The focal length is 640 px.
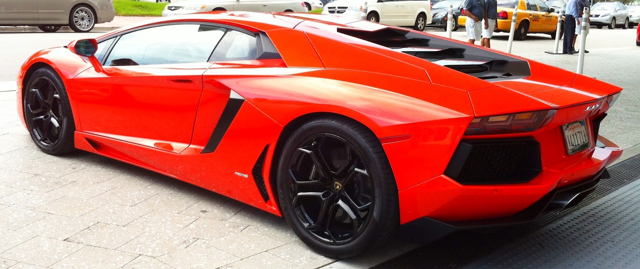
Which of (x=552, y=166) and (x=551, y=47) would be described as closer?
(x=552, y=166)

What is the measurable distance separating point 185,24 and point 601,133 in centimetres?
406

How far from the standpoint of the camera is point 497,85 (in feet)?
8.93

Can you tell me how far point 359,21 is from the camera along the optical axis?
154 inches

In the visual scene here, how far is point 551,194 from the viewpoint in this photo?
2801mm

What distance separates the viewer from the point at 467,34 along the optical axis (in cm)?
1222

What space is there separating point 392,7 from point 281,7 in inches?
173

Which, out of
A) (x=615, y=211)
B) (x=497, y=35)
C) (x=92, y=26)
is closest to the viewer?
(x=615, y=211)

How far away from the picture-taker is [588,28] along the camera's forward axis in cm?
1105

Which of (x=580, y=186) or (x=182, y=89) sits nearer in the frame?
(x=580, y=186)

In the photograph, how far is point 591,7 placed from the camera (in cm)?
3319

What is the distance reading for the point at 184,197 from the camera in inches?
152

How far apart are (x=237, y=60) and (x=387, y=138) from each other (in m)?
1.14

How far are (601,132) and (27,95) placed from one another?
4985mm

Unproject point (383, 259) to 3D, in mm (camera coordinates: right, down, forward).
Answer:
(299, 591, 3000)

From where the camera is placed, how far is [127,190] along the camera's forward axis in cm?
399

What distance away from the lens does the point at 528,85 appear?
9.61 feet

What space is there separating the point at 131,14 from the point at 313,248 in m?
21.5

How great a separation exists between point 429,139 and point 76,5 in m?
15.3

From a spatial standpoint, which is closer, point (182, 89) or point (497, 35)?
point (182, 89)

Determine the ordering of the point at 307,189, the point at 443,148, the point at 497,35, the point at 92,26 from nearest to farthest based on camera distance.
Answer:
1. the point at 443,148
2. the point at 307,189
3. the point at 92,26
4. the point at 497,35

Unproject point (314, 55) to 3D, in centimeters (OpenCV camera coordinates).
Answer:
(-3, -39, 316)

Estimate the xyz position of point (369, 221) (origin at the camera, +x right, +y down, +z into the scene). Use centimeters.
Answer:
(22, 38, 279)
